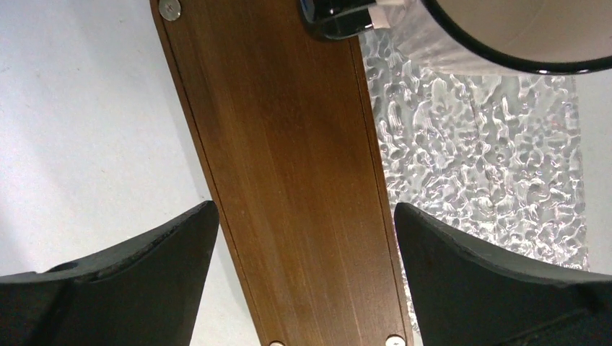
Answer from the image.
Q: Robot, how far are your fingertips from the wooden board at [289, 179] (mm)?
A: 33
